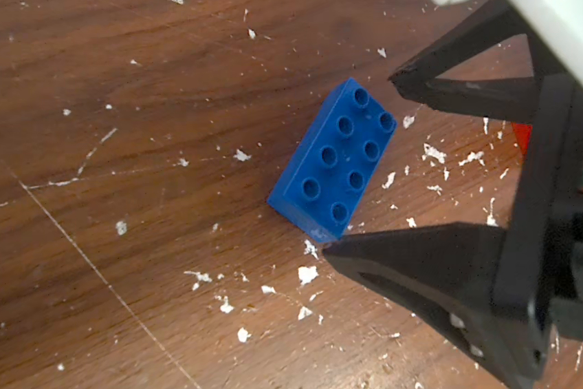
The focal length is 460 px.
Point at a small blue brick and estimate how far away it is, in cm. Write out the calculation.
Location: (317, 195)
Opposite edges: (298, 227), (373, 98)
Size in the image = sqrt((373 - 298)^2 + (227 - 98)^2) = 149 px
True size ≈ 6.5 cm
Distance = focal length * true size / size in the image = 460 * 6.5 / 149 = 20.1 cm
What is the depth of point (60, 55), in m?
0.169
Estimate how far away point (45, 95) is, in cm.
16.4
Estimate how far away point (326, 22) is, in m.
0.233
